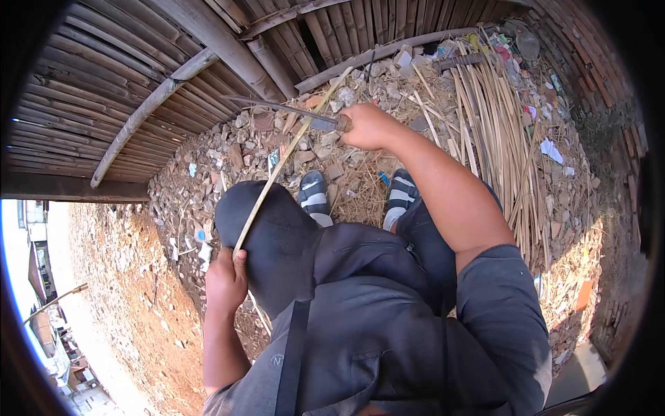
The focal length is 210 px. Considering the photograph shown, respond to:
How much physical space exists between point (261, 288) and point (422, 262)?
31.7cm

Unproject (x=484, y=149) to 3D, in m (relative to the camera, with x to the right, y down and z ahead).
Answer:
(0.564, -0.202, 0.609)

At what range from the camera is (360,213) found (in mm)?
714

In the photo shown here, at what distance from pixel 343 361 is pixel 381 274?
0.20 m

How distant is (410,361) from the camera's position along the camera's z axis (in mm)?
165

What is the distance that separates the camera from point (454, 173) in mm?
257

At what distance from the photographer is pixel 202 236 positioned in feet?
2.78

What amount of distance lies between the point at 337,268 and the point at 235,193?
232 mm

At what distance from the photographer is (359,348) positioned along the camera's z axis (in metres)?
0.21

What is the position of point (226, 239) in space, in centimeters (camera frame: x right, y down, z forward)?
(-19.9, 6.8, 37.5)

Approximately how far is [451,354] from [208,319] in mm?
367

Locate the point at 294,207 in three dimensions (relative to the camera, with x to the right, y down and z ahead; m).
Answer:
(-0.069, 0.005, 0.422)

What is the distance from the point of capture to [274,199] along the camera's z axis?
1.320 ft

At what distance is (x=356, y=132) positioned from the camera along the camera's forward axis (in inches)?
13.52

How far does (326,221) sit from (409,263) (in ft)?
1.18

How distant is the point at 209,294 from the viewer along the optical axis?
312 mm

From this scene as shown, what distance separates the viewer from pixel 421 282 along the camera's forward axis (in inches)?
13.61
